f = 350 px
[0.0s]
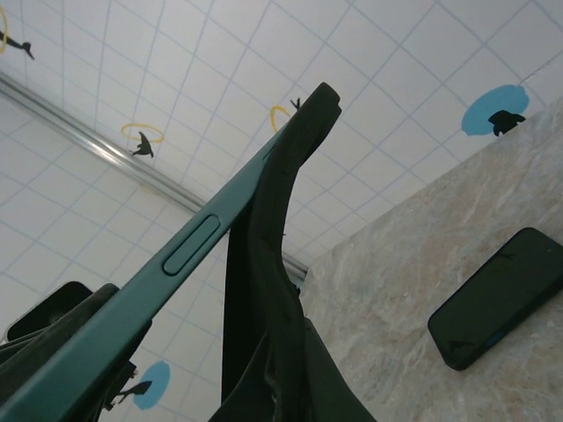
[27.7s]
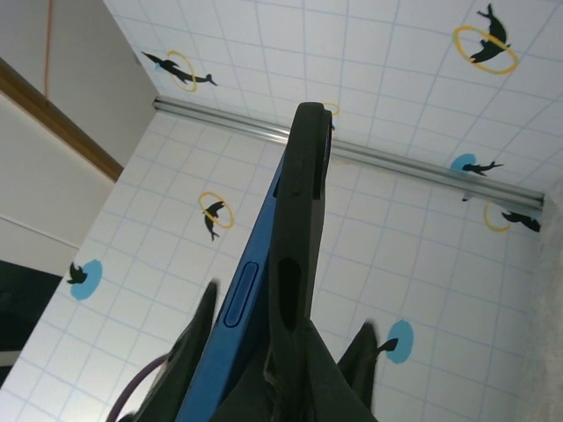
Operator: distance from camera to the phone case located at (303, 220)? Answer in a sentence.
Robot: From the lens, the phone case located at (303, 220) is about 9.1 centimetres away.
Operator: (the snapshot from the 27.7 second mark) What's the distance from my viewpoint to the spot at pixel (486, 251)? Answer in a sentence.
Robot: Along the camera's viewing axis, the spot at pixel (486, 251) is 72.7 centimetres out.
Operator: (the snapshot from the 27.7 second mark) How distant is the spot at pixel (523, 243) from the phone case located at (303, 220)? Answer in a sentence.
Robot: As the crow flies, the phone case located at (303, 220) to the spot at pixel (523, 243) is 81.2 centimetres.
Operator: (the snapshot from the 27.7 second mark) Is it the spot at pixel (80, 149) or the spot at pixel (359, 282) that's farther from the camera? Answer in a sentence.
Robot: Of the spot at pixel (80, 149) and the spot at pixel (359, 282), the one with the larger depth is the spot at pixel (80, 149).
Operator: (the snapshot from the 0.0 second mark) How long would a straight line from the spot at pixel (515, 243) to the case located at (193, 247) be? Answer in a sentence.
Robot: Measured in 3D, the distance from the spot at pixel (515, 243) to the case located at (193, 247) is 36.6 centimetres.
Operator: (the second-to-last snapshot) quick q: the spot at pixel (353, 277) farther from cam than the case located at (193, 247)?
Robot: Yes.
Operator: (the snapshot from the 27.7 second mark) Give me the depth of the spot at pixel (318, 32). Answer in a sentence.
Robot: The depth of the spot at pixel (318, 32) is 56.5 centimetres.
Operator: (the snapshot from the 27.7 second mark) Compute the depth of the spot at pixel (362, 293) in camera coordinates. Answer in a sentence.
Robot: Along the camera's viewing axis, the spot at pixel (362, 293) is 72.1 centimetres out.
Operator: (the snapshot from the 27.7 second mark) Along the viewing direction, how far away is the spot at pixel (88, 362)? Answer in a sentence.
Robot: The spot at pixel (88, 362) has a depth from the camera of 72.0 centimetres.
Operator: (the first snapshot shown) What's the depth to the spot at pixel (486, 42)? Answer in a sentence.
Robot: By my estimate, the spot at pixel (486, 42) is 42.5 centimetres from the camera.
